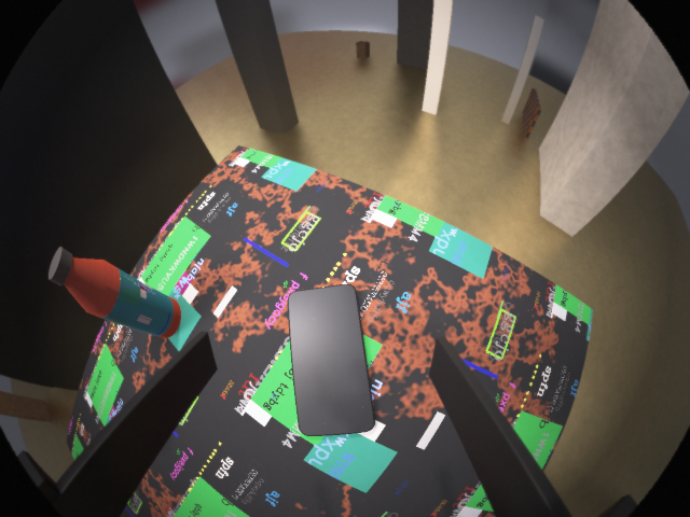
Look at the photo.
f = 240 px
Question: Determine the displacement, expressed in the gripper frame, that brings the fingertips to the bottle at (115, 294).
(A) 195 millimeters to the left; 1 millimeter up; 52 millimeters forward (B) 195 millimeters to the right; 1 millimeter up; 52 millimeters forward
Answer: (A) 195 millimeters to the left; 1 millimeter up; 52 millimeters forward

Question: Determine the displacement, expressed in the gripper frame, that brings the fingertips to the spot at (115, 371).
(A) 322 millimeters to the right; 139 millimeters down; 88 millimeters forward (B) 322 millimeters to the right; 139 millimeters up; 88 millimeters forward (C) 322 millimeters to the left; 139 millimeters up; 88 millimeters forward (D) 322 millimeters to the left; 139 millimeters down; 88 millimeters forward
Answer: (D) 322 millimeters to the left; 139 millimeters down; 88 millimeters forward

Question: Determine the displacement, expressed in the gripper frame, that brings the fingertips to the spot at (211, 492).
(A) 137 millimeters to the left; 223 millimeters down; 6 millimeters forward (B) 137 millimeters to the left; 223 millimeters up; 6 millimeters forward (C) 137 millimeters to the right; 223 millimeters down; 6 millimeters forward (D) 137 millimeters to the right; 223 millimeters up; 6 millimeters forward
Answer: (A) 137 millimeters to the left; 223 millimeters down; 6 millimeters forward

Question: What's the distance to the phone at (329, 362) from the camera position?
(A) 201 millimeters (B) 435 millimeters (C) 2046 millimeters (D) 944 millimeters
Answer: (A) 201 millimeters

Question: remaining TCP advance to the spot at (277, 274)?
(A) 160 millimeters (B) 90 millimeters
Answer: (A) 160 millimeters

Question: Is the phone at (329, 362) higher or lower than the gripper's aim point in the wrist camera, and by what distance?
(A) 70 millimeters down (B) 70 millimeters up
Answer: (A) 70 millimeters down

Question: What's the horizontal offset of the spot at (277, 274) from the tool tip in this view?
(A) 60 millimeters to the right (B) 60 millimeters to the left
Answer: (B) 60 millimeters to the left

